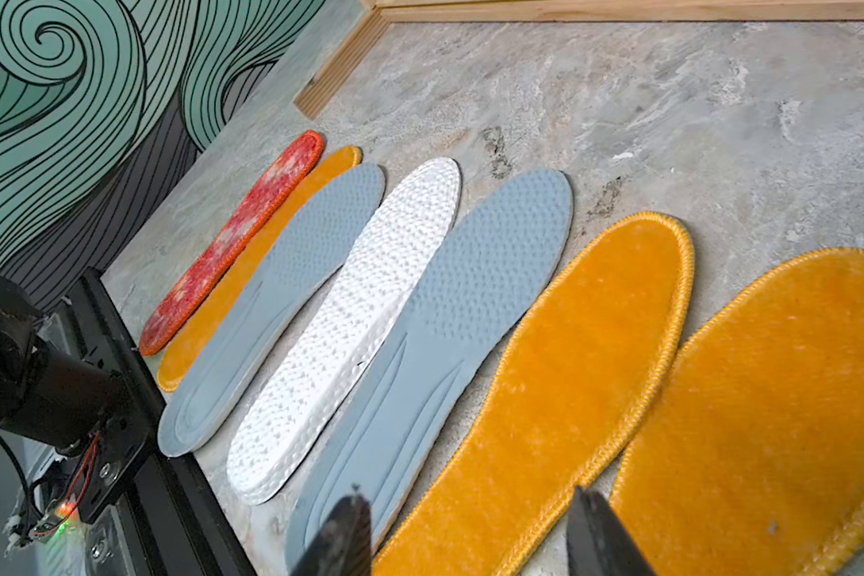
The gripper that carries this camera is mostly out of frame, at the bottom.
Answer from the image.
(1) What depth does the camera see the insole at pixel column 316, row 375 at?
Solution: ~33.2cm
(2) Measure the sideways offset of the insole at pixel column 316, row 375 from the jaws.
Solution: 9.1cm to the left
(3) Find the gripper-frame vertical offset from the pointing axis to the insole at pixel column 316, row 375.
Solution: 12.2cm down
